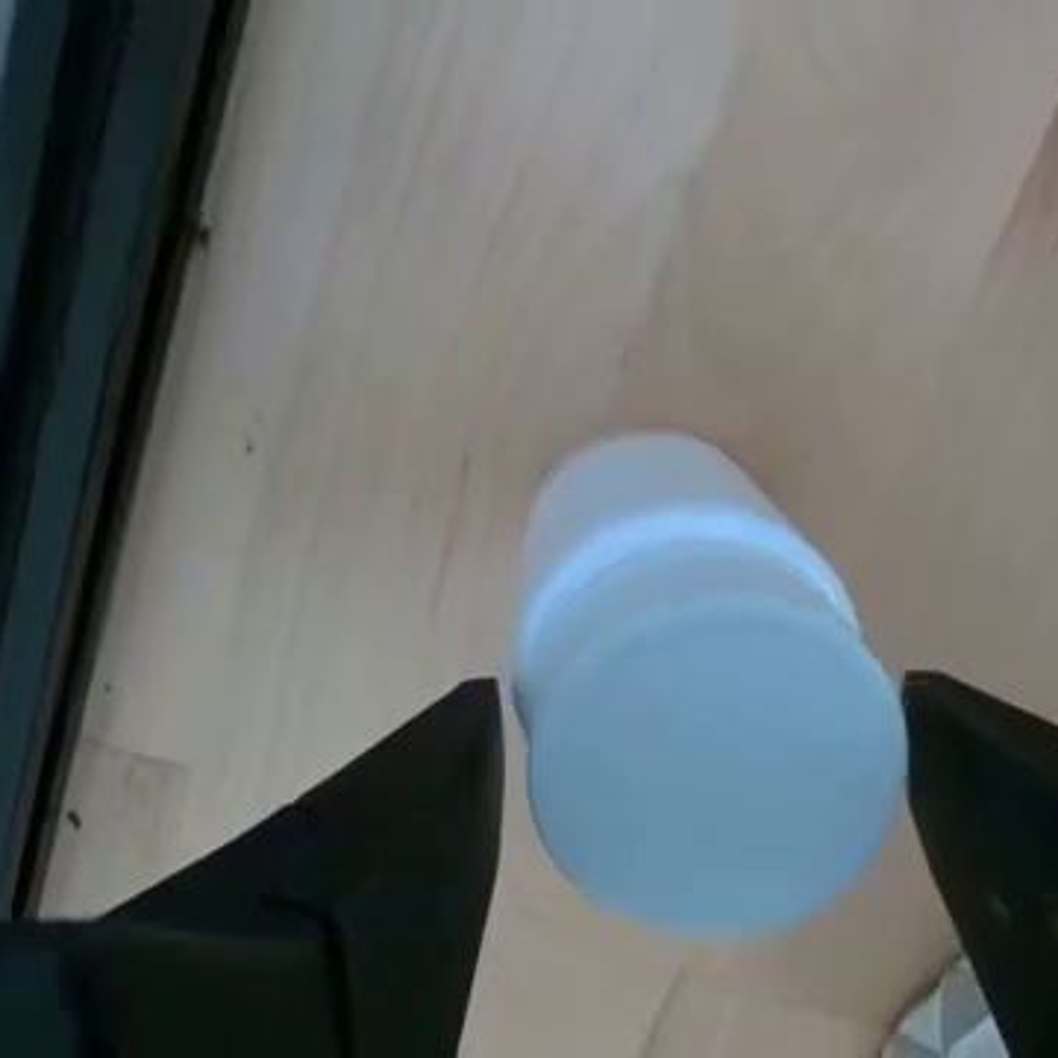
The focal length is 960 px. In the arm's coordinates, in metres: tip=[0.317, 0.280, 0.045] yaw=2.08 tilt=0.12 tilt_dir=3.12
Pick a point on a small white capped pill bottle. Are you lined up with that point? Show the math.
Small white capped pill bottle: pixel (706, 683)
Where the gripper would land: (695, 704)
Offset right in the picture ≈ -0.003 m
Offset up in the picture ≈ 0.013 m
Picture right, in the arm's axes = (cos(yaw), sin(yaw)) = (cos(2.08), sin(2.08)) = (-0.487, 0.873)
Picture up, in the arm's axes = (-sin(yaw), cos(yaw)) = (-0.873, -0.487)
Move = offset right · picture right + offset up · picture up = -0.003 · (-0.487, 0.873) + 0.013 · (-0.873, -0.487) = (-0.010, -0.009) m
Goal = tip + move = (0.317, 0.280) + (-0.010, -0.009) = (0.307, 0.271) m
Distance to move = √((-0.010)² + (-0.009)²) = 0.013 m
Lined up (within 0.02 m)? 0.013 < 0.02, so yes
